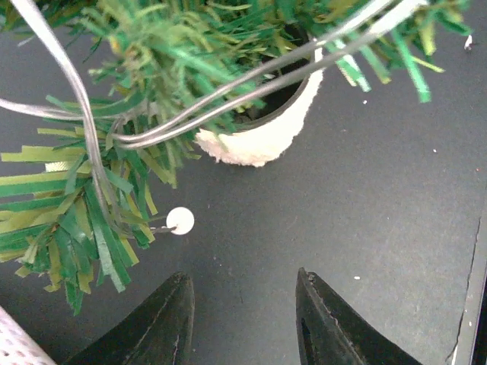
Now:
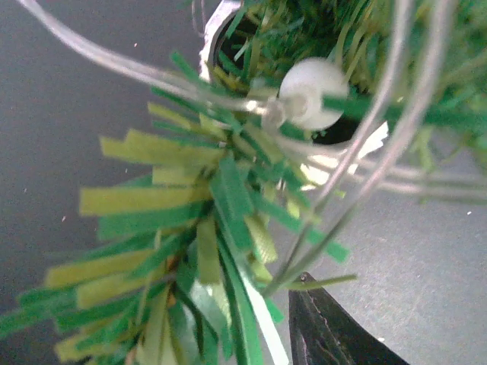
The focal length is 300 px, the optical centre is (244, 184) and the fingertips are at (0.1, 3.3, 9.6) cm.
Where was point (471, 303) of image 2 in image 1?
[442, 233]
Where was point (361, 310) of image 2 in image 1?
[336, 256]
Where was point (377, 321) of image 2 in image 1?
[350, 262]
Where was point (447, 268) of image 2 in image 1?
[416, 204]
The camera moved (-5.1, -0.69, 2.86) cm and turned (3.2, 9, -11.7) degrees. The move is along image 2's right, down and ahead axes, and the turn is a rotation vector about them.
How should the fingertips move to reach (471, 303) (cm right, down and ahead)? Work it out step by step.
In image 1: (442, 233)
Lens distortion: small
Corrected for the turn = (442, 233) rotated by (-3.2, -9, 11.7) degrees = (368, 278)
Parallax in x = 368 - 471 = -103 px
Pixels from centre = 368 - 244 = 124 px
Depth = (focal length * move right - pixels from centre * move ahead) / parallax = (300 * (-5.1) - 124 * 2.86) / (-103) = (-1530 - 354.64) / (-103) = -1884.64 / (-103) = 18.3 cm
Right of the camera: about 14.0 cm
Down from the camera: about 7.4 cm
Offset = (right, down, depth) - fingertips = (14.0, 7.4, 18.3) - (0.1, 3.3, 9.6) = (13.9, 4.1, 8.7) cm
Between the fingers? no
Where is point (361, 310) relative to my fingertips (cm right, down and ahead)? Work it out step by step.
In image 1: (336, 256)
Lens distortion: small
Corrected for the turn = (336, 256) rotated by (-3.2, -9, 11.7) degrees = (270, 284)
Parallax in x = 270 - 361 = -91 px
Pixels from centre = 270 - 244 = 26 px
Depth = (focal length * move right - pixels from centre * move ahead) / parallax = (300 * (-5.1) - 26 * 2.86) / (-91) = (-1530 - 74.36) / (-91) = -1604.36 / (-91) = 17.6 cm
Right of the camera = (x - centre x) * depth / focal length = (361 - 244) * 17.6 / 300 = 6.9 cm
Down from the camera = (y - centre y) * depth / focal length = (310 - 184) * 17.6 / 300 = 7.4 cm
Offset = (right, down, depth) - fingertips = (6.9, 7.4, 17.6) - (0.1, 3.3, 9.6) = (6.8, 4.1, 8.0) cm
Between the fingers? no
